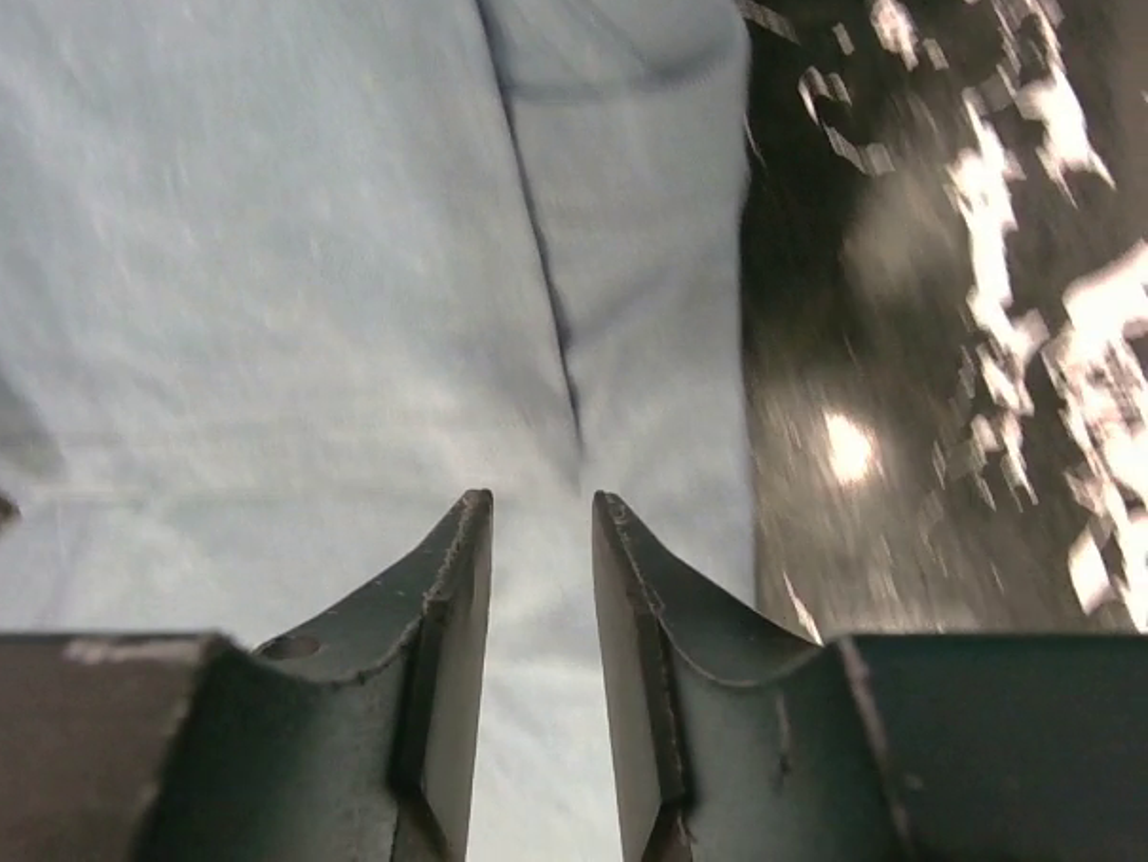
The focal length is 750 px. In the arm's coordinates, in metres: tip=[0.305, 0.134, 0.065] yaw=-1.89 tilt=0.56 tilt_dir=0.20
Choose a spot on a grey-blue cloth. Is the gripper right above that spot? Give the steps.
Grey-blue cloth: pixel (323, 243)
Going straight down, the gripper lands at: (601, 413)
Error right in the image ≈ -0.076 m
Error up in the image ≈ 0.041 m
Image right, in the arm's axes = (cos(yaw), sin(yaw)) = (cos(-1.89), sin(-1.89)) = (-0.314, -0.949)
Image up, in the arm's axes = (-sin(yaw), cos(yaw)) = (0.949, -0.314)
Move = error right × image right + error up × image up = -0.076 × (-0.314, -0.949) + 0.041 × (0.949, -0.314) = (0.063, 0.059) m
Target = tip + move = (0.305, 0.134) + (0.063, 0.059) = (0.368, 0.193) m
Length of the move = √(0.063² + 0.059²) = 0.086 m
Lined up (within 0.02 m)? 0.086 ≥ 0.02, so no
